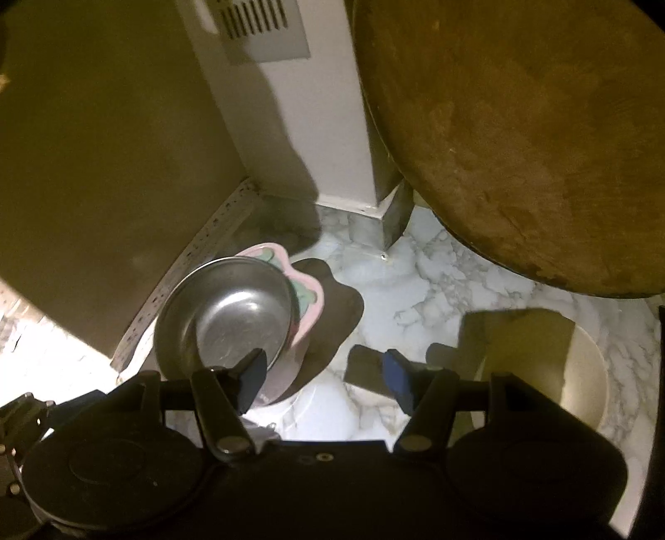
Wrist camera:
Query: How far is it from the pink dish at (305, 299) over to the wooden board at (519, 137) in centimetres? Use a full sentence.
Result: The direct distance between the pink dish at (305, 299) and the wooden board at (519, 137) works out to 18.1 cm.
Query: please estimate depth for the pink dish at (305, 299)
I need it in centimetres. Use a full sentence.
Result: The camera is separated from the pink dish at (305, 299) by 20.6 cm.
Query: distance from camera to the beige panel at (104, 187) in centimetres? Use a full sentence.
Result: The distance between the camera and the beige panel at (104, 187) comes out to 18.1 cm.
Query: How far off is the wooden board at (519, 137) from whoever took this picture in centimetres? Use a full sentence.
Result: The distance from the camera to the wooden board at (519, 137) is 15.5 cm.
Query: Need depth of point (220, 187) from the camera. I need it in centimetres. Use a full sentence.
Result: The distance between the lens and point (220, 187) is 29.4 cm.
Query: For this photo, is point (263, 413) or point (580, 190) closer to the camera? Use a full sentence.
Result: Of point (263, 413) and point (580, 190), the lower depth value goes to point (580, 190).
